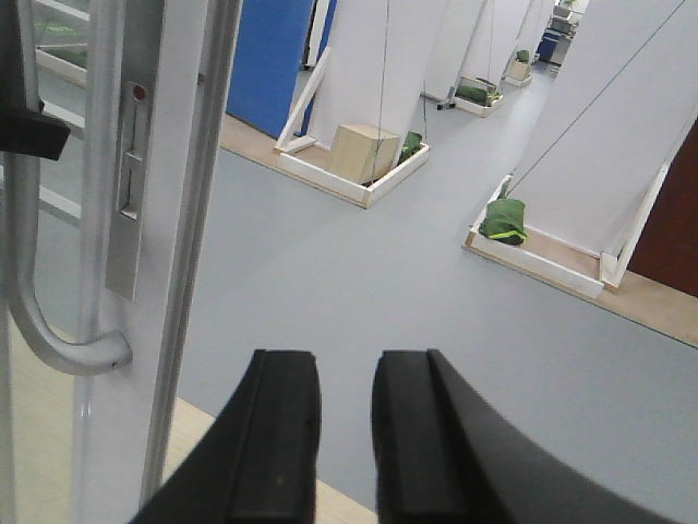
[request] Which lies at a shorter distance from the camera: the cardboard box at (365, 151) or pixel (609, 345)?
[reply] pixel (609, 345)
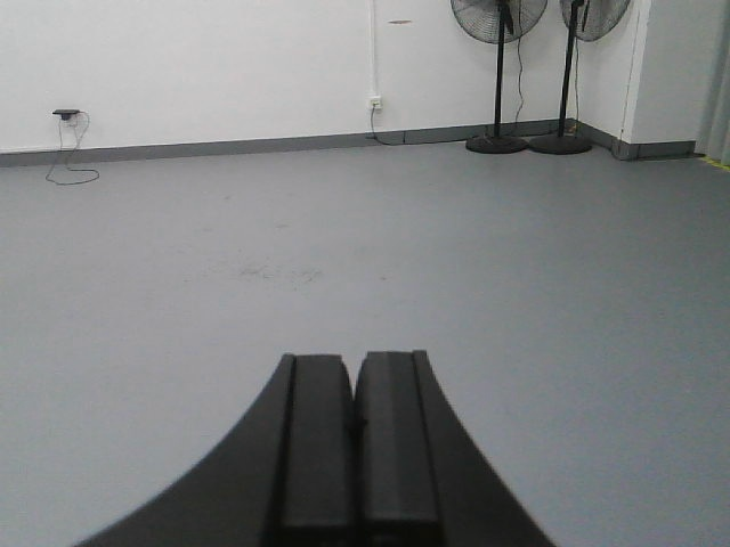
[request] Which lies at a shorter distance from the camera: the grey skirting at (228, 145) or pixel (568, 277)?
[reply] pixel (568, 277)
